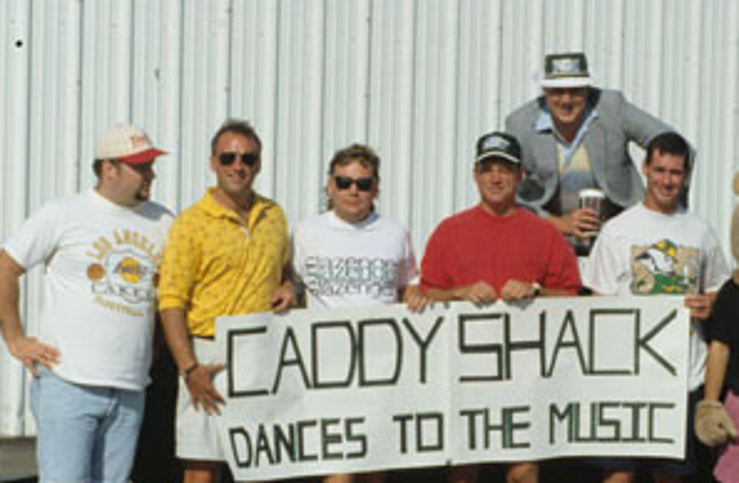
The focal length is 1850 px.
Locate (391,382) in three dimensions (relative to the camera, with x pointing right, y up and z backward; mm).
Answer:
(93, -583, -7651)

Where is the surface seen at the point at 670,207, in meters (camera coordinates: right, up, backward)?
(1.25, 0.14, -7.61)

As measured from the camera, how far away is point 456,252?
764cm

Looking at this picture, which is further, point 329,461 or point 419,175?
point 419,175

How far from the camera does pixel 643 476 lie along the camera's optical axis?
7954 millimetres

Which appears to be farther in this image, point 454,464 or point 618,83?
point 618,83

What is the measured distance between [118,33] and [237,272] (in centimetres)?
569

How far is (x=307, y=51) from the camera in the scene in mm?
13228

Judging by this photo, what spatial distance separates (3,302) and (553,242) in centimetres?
224

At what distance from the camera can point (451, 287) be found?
7670 mm

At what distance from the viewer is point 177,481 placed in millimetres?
8039

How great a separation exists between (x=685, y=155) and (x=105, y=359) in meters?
2.47

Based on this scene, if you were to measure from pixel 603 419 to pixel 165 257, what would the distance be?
194 centimetres

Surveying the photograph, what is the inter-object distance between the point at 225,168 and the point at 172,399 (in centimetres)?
121

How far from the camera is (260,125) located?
13.1 metres

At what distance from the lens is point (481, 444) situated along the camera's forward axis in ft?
25.0

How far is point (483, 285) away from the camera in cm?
752

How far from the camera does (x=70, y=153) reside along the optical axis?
1255 centimetres

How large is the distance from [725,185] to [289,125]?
146 inches

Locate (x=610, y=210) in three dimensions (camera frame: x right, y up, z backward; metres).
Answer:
(1.11, 0.14, -8.43)
